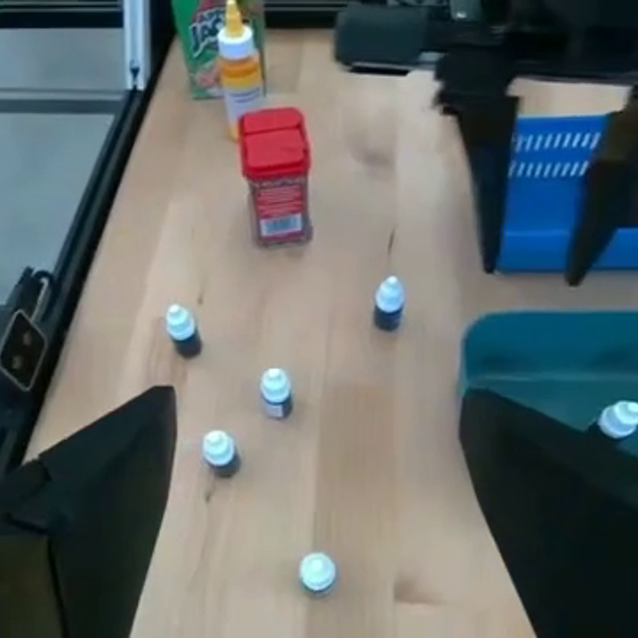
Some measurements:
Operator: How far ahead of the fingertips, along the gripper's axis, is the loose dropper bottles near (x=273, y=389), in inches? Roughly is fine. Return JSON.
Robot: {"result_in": 8}
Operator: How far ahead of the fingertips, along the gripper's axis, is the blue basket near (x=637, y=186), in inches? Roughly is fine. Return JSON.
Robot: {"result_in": 5}
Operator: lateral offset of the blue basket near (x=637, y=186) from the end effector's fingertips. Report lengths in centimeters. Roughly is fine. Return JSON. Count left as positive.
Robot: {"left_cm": -13}
